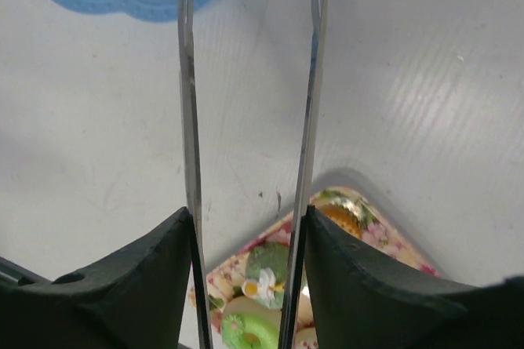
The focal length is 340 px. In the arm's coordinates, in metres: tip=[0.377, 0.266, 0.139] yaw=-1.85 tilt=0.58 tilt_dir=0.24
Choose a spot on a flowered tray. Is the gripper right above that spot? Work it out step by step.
Flowered tray: at (234, 289)
Going straight down, the gripper lands at: (300, 137)
Offset right in the image ≈ -0.058 m
Offset up in the image ≈ -0.161 m
Image right, in the arm's axes = (cos(yaw), sin(yaw)) = (cos(-1.85), sin(-1.85)) = (-0.276, -0.961)
Image up, in the arm's axes = (-sin(yaw), cos(yaw)) = (0.961, -0.276)
Move = offset right × image right + offset up × image up = -0.058 × (-0.276, -0.961) + (-0.161) × (0.961, -0.276) = (-0.139, 0.100) m
Target = tip + move = (0.377, 0.266) + (-0.139, 0.100) = (0.238, 0.366) m
Length of the move = √((-0.139)² + 0.100²) = 0.171 m
Lined up (within 0.02 m)? 0.171 ≥ 0.02, so no
